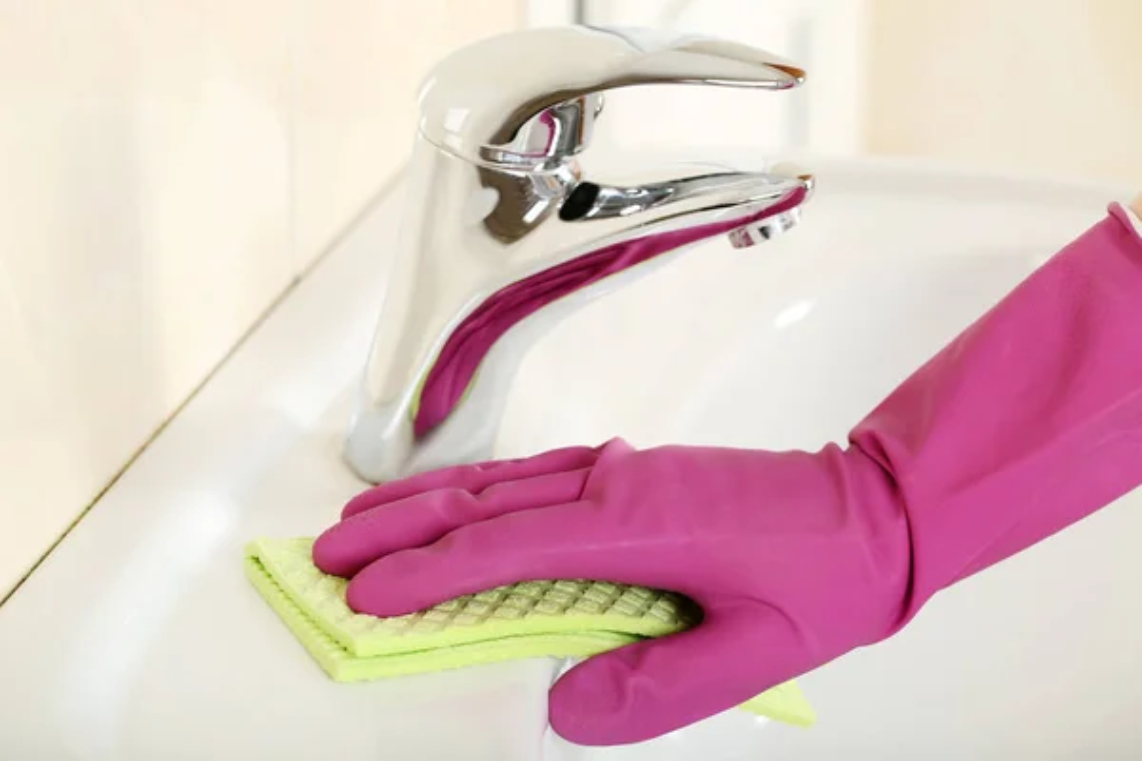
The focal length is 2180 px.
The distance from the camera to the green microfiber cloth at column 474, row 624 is 679 mm.
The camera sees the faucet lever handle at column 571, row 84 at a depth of 703 mm.
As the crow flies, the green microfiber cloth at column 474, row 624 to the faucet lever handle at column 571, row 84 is 176 mm.
